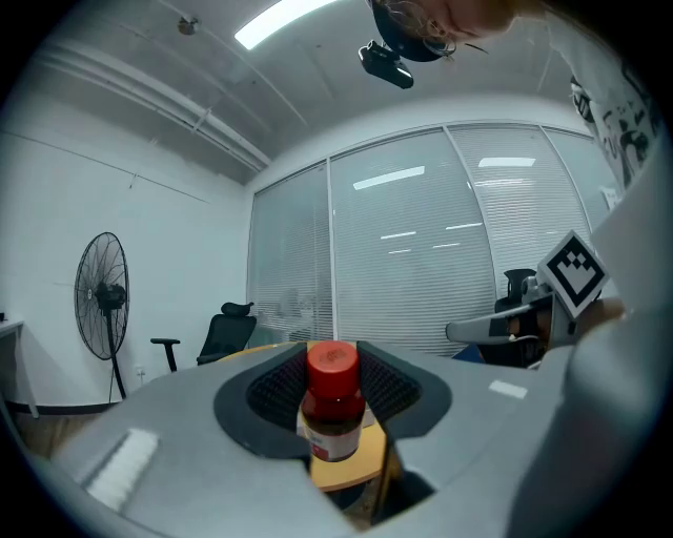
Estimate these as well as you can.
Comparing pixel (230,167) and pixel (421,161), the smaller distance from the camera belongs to pixel (421,161).
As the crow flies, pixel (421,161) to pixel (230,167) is 2.3 m.
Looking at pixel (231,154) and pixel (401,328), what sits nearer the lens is pixel (401,328).
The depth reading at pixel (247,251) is 1.7 m.
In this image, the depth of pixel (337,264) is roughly 1.2 m.
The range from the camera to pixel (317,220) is 1.4 m.
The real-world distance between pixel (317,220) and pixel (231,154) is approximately 1.5 m.
